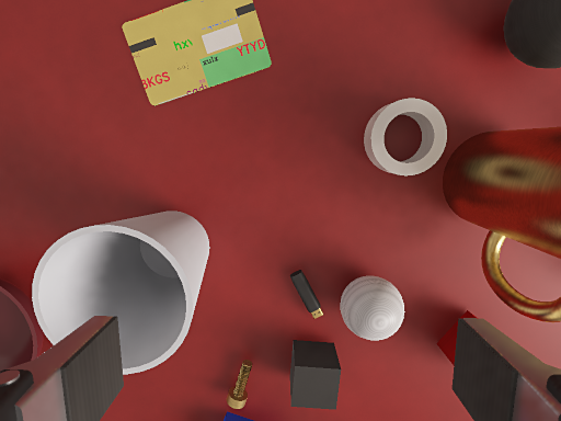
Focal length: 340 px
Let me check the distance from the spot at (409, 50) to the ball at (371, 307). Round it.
roughly 17 centimetres
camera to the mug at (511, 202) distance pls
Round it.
Maybe 17 centimetres.
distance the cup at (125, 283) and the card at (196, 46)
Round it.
Somewhere around 16 centimetres.
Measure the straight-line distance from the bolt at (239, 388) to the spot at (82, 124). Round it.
Roughly 22 centimetres.
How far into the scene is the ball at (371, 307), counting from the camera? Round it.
The ball at (371, 307) sits about 21 centimetres away.
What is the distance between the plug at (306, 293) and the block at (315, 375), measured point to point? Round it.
That's roughly 6 centimetres.
